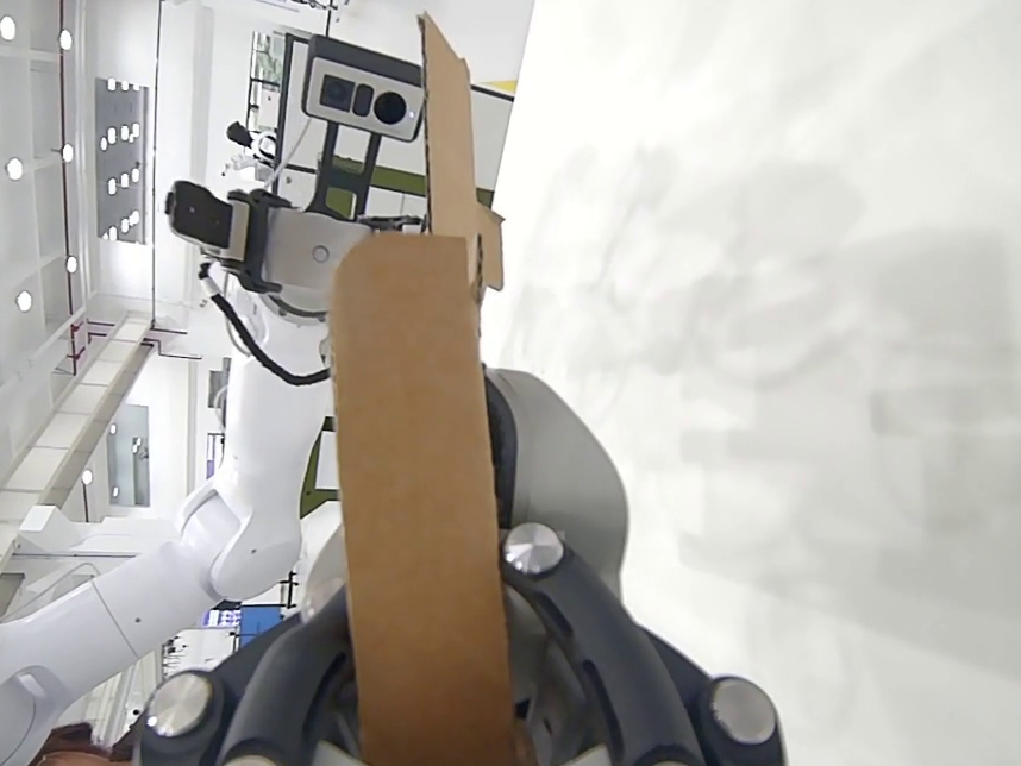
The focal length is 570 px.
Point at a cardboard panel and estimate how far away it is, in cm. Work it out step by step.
Pixel: (413, 473)
Opposite edges: (342, 519), (496, 505)
Apparent size = sqrt((496 - 342)**2 + (519 - 505)**2) = 155 px
True size ~ 2.3 cm
Distance = focal length * true size / apparent size = 570 * 2.3 / 155 = 8.5 cm
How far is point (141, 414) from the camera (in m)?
5.683
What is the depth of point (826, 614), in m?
0.243
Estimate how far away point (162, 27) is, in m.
5.596
